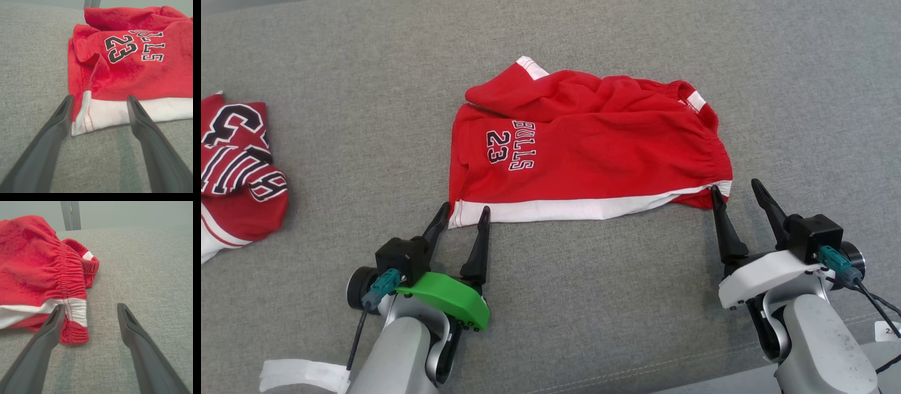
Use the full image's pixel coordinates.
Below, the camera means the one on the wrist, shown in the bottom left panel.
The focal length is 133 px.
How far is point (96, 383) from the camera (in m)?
0.103
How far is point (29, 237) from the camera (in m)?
0.123
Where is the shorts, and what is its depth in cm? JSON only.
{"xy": [3, 270], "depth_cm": 11.0}
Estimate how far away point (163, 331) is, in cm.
12.7
